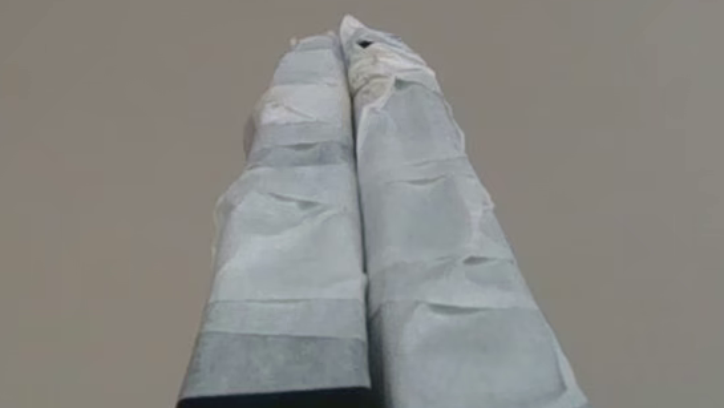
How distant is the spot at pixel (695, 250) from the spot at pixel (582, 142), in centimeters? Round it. approx. 4 cm
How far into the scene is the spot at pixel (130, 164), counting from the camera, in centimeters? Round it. approx. 25 cm
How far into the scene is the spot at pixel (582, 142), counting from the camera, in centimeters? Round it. approx. 27 cm
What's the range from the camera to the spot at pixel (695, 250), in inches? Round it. approx. 10 in
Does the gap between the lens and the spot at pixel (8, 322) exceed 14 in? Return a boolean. false
